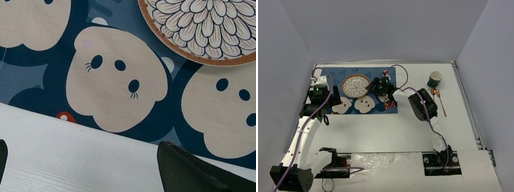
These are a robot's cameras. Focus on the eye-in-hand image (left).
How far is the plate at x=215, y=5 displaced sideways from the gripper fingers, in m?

0.164 m to the right or so.

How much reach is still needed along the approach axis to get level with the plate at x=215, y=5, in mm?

I'd say 238 mm.

